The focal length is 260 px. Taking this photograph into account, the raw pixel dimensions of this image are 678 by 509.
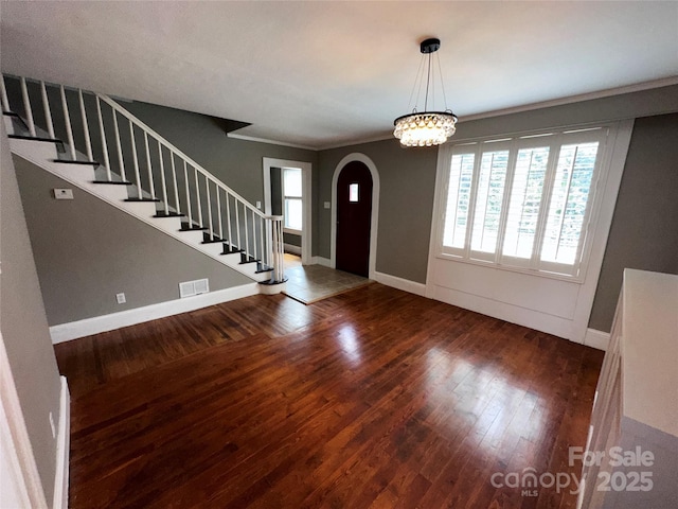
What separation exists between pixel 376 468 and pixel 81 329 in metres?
3.18

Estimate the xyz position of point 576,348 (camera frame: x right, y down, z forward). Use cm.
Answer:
(249, 98, 272)

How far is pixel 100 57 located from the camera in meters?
1.93

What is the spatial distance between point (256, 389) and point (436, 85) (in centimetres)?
294

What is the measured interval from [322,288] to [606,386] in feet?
11.2

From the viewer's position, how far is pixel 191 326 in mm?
3023

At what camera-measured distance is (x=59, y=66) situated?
81.4 inches

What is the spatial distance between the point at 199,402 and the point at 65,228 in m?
2.21

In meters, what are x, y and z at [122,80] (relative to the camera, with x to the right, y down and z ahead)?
(-1.90, -1.53, 2.29)

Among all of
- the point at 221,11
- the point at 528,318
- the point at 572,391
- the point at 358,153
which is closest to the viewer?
the point at 221,11

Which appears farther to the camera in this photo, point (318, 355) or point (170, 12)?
point (318, 355)

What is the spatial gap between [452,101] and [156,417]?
366 centimetres

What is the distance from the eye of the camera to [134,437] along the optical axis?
1.62 m

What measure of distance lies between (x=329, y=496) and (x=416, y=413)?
82 centimetres

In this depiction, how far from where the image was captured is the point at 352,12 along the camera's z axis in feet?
4.56

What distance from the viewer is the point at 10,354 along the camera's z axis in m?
0.94

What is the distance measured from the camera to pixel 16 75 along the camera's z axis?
7.34ft

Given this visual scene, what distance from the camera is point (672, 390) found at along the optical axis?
594 mm

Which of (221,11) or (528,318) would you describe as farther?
(528,318)

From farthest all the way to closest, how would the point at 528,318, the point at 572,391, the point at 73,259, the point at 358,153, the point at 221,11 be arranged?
the point at 358,153 > the point at 528,318 > the point at 73,259 > the point at 572,391 > the point at 221,11

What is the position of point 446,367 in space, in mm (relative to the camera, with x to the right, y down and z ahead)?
(980, 1028, 2373)

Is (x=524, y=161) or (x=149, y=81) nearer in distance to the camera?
(x=149, y=81)

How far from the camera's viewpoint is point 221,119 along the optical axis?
411cm
